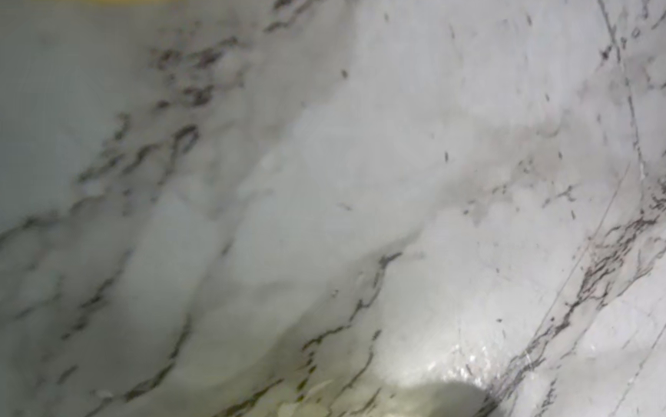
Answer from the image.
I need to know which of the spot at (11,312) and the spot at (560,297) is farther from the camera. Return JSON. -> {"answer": "spot at (560,297)"}
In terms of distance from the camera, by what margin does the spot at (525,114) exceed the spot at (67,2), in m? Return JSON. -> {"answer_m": 0.024}
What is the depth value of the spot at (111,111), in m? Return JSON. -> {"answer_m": 0.096}
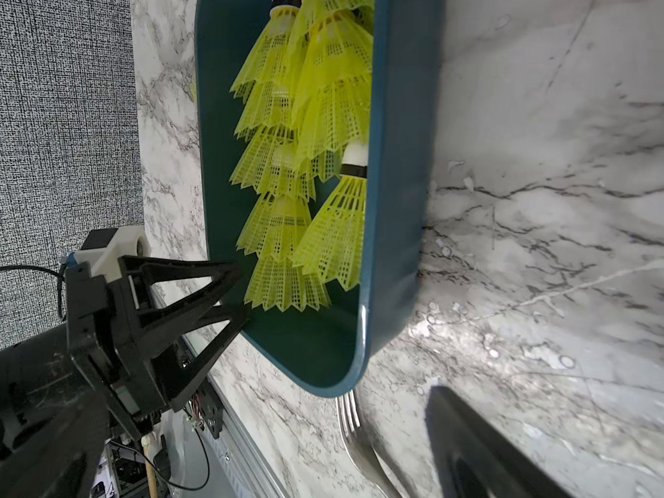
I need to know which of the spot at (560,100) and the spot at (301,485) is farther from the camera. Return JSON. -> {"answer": "spot at (301,485)"}
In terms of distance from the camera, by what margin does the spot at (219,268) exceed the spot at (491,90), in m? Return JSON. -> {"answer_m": 0.076}
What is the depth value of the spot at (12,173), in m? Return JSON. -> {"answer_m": 0.485}
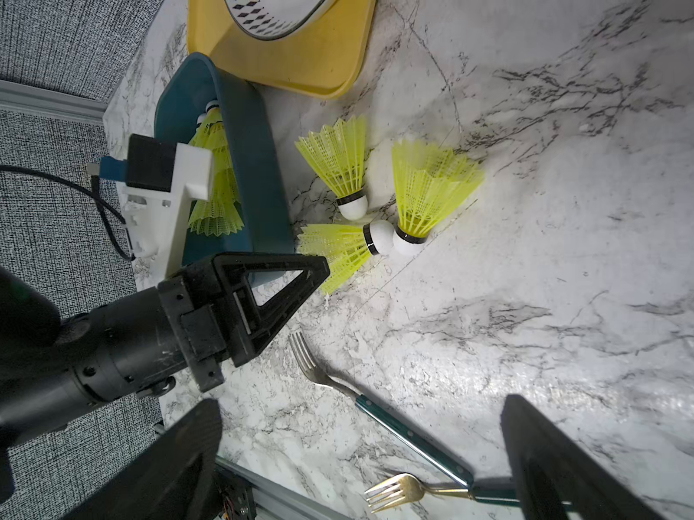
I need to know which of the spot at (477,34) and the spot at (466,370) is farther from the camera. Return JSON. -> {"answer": "spot at (466,370)"}
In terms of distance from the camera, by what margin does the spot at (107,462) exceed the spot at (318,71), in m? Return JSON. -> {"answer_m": 0.408}
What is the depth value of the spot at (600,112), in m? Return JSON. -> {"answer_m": 0.162}
